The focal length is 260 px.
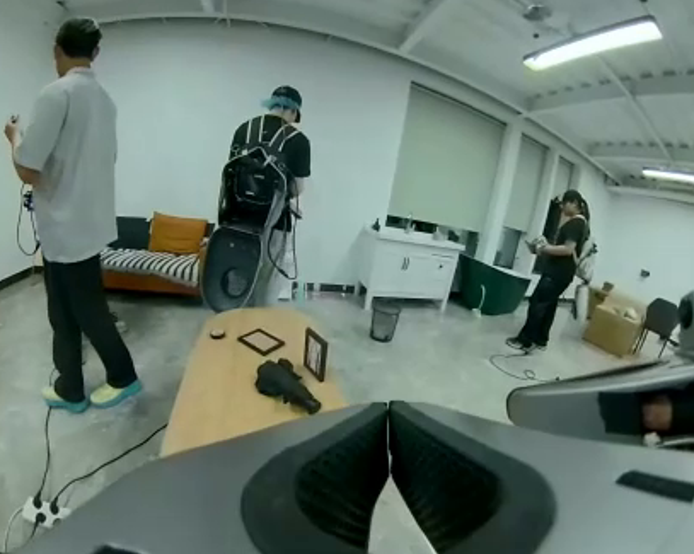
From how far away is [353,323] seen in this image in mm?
2256

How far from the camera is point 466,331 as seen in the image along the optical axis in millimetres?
2328

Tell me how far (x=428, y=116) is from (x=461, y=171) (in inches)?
31.82

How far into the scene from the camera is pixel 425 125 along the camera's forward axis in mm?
2724

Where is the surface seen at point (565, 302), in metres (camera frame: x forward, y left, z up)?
(3.886, -4.183, -0.477)

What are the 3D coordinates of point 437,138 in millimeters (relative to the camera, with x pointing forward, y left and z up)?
(2806, -1057, 1710)

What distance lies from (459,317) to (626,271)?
13.995 ft

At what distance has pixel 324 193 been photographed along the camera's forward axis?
2615 millimetres

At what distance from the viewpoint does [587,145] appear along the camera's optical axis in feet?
9.908

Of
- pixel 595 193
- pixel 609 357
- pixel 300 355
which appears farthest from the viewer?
pixel 595 193

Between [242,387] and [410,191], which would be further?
[410,191]

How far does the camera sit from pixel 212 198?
2374 mm

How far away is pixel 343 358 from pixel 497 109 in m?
3.641

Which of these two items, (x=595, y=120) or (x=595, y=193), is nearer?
(x=595, y=120)

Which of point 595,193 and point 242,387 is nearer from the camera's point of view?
point 242,387

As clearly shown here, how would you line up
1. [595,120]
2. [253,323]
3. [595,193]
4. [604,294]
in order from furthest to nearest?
[595,193] > [604,294] > [595,120] > [253,323]

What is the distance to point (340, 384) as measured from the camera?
57.28 inches

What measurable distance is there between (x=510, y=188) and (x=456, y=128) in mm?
1182

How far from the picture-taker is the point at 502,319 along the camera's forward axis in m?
2.716

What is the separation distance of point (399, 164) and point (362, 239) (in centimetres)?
98.1

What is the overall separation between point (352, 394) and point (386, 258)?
1412 millimetres

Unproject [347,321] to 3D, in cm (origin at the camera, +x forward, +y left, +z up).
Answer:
(227.9, 0.4, -39.6)

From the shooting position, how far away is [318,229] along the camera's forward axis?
2701 millimetres
